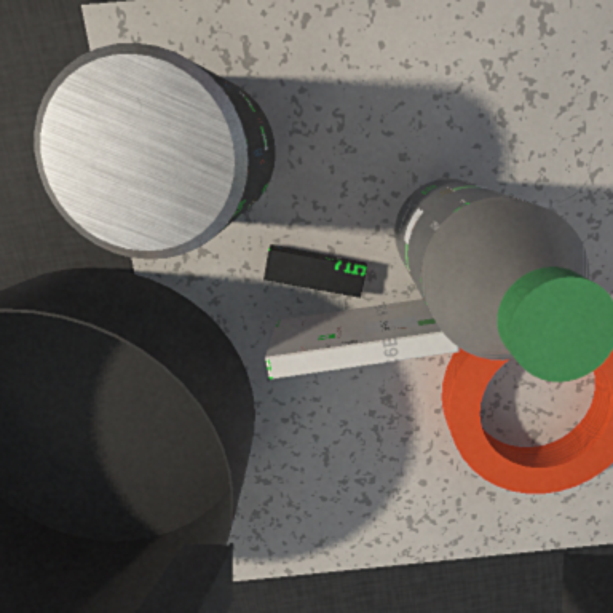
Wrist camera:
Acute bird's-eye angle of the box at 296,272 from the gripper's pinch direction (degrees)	10
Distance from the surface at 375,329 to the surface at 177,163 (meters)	0.131
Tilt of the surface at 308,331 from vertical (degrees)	0
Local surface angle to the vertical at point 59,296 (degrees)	0
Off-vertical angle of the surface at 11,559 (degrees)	1
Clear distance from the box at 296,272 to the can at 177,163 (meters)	0.022
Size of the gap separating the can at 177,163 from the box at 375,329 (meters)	0.063
